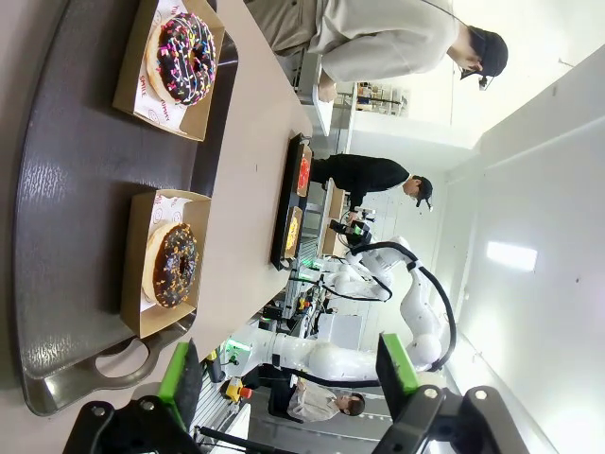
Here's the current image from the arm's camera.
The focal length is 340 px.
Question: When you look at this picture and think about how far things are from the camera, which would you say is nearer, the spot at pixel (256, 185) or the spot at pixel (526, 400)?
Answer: The spot at pixel (256, 185).

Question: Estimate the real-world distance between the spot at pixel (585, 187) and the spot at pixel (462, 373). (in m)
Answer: 2.28 metres.

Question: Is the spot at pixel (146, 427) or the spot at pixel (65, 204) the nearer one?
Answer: The spot at pixel (146, 427).

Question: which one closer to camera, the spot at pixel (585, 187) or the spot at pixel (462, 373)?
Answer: The spot at pixel (585, 187).

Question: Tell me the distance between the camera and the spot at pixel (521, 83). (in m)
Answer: 2.89 metres.

